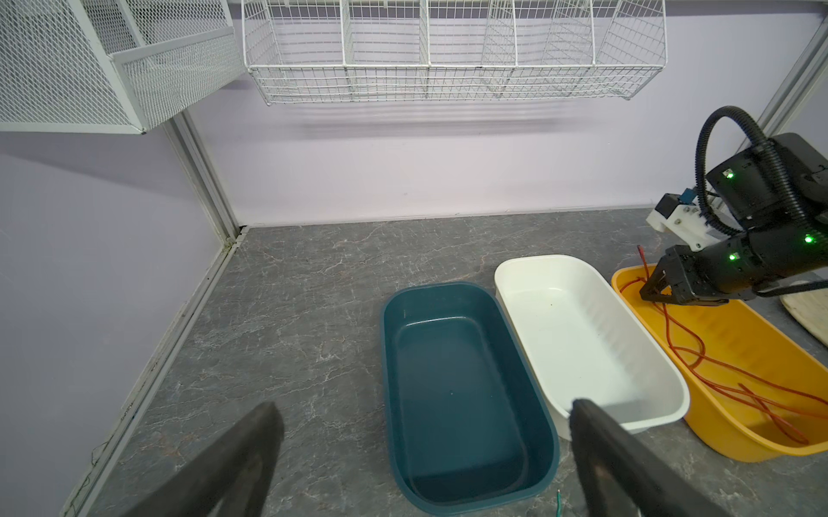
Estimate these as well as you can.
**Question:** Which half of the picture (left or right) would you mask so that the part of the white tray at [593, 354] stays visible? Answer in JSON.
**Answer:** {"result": "left"}

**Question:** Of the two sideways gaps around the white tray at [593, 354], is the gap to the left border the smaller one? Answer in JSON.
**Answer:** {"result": "no"}

